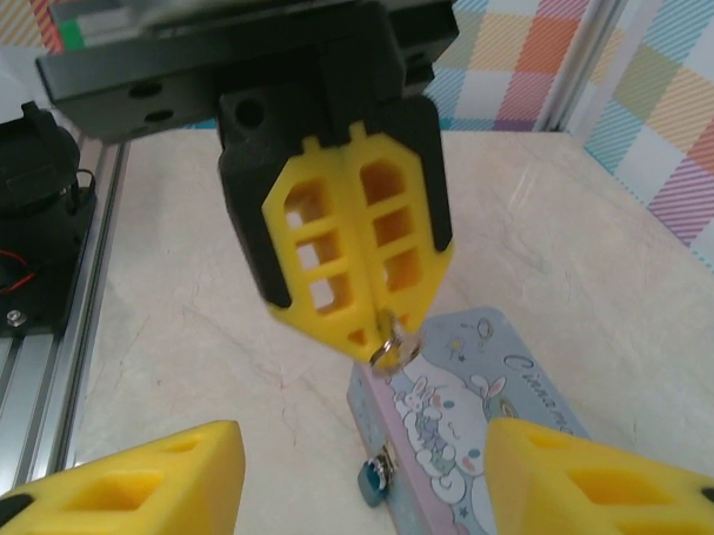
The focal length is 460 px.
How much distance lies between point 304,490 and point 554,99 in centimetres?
79.2

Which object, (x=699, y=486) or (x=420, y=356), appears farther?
(x=420, y=356)

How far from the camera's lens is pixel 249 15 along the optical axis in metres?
0.09

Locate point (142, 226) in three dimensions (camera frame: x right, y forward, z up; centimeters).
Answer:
(-23.0, 49.6, 4.4)

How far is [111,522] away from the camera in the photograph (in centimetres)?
5.9

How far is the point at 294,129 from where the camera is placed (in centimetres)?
10.0

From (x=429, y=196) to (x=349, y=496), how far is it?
28.1 centimetres

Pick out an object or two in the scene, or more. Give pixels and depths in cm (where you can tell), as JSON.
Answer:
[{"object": "pale blue cartoon tin", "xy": [480, 422]}, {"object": "padlock", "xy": [374, 481], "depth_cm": 31.2}]

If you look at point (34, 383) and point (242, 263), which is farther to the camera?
point (242, 263)

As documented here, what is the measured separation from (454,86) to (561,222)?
31.5 centimetres

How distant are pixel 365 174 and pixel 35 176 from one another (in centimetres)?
35.8

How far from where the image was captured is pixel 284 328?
42.6 centimetres

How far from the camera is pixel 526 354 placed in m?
0.35

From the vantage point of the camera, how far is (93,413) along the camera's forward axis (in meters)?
0.34

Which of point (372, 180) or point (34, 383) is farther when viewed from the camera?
point (34, 383)

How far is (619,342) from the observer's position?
0.47 m

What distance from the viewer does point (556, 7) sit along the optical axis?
0.72 m

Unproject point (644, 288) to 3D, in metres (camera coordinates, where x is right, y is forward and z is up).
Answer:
(0.337, 0.539, -0.025)
